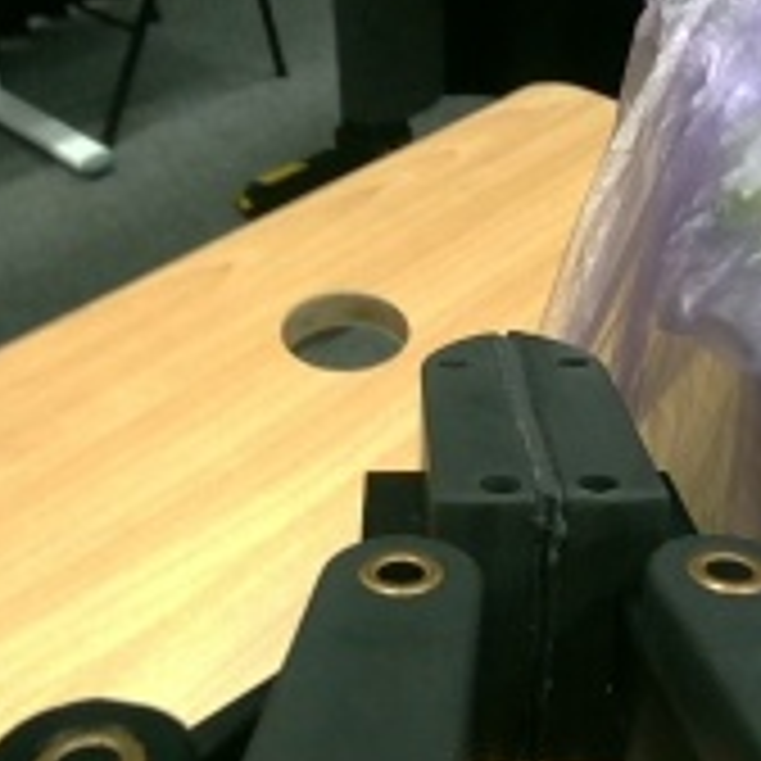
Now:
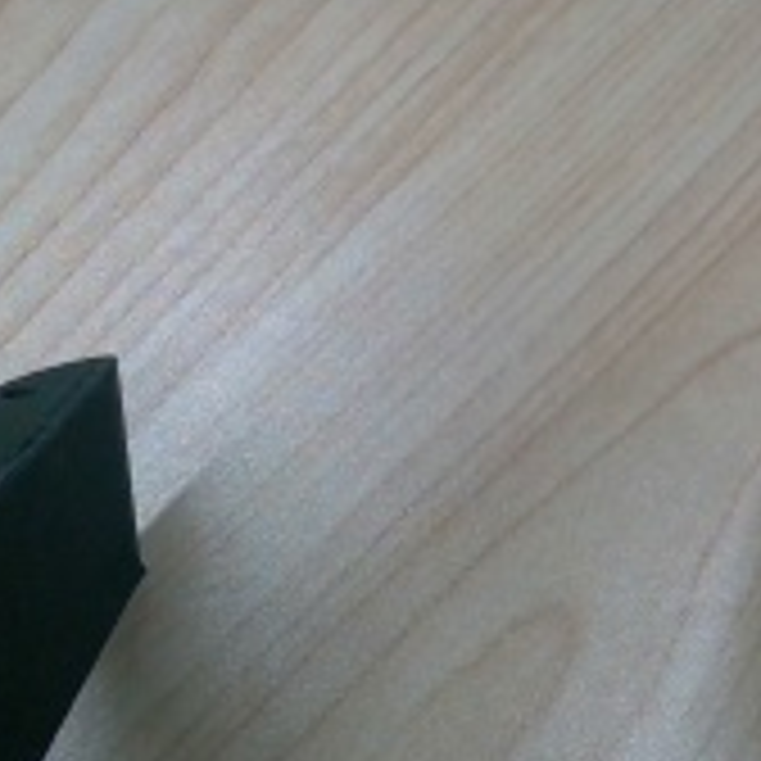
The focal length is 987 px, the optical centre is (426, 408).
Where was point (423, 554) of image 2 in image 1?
out of view
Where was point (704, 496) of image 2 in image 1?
out of view
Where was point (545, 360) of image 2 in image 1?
out of view
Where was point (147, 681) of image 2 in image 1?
out of view
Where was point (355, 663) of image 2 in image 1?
out of view
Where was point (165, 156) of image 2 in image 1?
out of view
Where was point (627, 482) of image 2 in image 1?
out of view
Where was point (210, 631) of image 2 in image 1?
out of view
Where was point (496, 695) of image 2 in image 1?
out of view
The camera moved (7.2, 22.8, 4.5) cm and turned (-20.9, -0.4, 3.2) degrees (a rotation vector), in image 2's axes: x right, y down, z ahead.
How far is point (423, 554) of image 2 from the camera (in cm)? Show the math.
In image 1: out of view, so can't triangulate
Depth by eye ≈ 10.3 cm
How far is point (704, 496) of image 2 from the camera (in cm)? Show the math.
In image 1: out of view, so can't triangulate
Depth by eye ≈ 10.5 cm
